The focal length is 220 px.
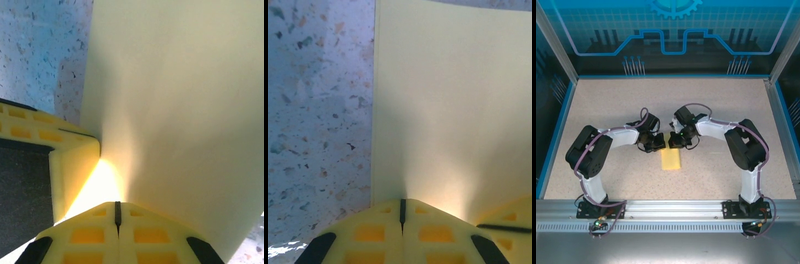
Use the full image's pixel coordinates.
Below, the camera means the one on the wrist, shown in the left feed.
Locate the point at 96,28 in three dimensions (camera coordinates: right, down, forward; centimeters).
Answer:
(-1.5, -4.5, 9.3)

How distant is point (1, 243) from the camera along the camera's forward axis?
7.6 cm

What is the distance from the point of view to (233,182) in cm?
8.3

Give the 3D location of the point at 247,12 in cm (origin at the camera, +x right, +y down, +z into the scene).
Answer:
(3.5, -3.6, 6.7)

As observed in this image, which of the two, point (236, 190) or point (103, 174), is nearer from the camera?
point (236, 190)

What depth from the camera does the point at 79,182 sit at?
0.313 ft

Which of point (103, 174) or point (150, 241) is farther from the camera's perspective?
point (103, 174)

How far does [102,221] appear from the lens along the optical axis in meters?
0.071

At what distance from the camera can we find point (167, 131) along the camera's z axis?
0.090 meters

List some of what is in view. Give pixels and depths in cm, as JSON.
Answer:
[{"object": "paper", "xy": [186, 110], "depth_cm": 8.4}]

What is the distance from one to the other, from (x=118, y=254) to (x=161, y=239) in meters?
0.021

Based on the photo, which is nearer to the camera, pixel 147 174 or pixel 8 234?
pixel 8 234

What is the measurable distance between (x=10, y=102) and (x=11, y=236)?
61 mm

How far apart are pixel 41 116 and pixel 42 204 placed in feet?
0.146

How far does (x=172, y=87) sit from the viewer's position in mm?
84

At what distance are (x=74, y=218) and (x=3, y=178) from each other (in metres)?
0.027

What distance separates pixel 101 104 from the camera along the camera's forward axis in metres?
0.105

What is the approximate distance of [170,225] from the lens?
7.0 cm
